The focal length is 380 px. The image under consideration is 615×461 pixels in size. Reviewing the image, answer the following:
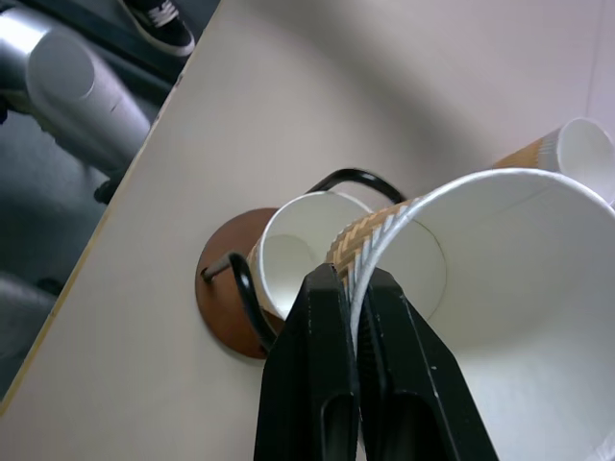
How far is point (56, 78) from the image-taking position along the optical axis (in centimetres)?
35.7

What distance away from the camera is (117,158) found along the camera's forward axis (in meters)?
0.441

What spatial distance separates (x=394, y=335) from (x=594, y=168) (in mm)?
335

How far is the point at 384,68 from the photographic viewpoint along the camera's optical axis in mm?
352

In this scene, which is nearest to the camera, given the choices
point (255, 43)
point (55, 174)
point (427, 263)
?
point (427, 263)

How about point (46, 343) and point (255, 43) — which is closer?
point (46, 343)

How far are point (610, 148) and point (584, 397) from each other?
293 millimetres

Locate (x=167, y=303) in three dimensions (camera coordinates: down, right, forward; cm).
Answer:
(4.9, -9.0, 25.4)

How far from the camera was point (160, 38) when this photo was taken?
101.0cm

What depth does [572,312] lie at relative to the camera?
0.100m

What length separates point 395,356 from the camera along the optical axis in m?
0.062

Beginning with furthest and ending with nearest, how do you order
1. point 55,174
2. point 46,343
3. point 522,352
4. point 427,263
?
point 55,174, point 46,343, point 427,263, point 522,352

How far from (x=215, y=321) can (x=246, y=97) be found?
172 millimetres

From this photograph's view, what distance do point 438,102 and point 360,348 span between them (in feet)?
1.161

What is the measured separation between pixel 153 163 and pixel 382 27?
253 mm

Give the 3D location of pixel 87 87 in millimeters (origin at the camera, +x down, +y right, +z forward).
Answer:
(-143, -213, 375)

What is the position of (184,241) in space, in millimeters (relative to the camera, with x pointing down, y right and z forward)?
(8, -81, 264)

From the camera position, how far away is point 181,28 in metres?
1.038

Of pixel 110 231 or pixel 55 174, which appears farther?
pixel 55 174

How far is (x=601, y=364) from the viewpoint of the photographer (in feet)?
0.305

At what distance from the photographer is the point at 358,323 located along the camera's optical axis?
0.072 m

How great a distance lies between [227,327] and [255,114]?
0.163 m
